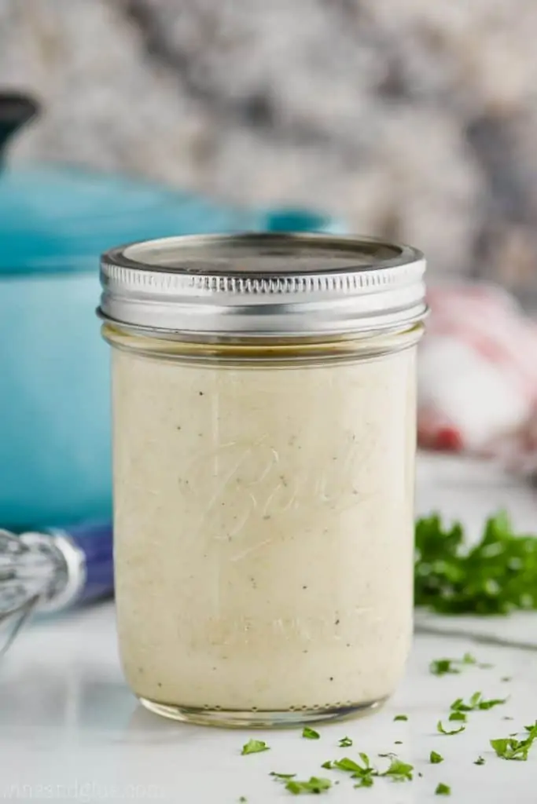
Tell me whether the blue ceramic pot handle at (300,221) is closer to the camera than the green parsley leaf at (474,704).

no

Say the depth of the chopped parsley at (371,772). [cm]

roughly 56 cm

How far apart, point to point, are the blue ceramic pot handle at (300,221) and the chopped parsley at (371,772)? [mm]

roughly 276 mm

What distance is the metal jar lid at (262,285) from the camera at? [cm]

roughly 56 cm

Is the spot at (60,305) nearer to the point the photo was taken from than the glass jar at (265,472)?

no

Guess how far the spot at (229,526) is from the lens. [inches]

roughly 23 in

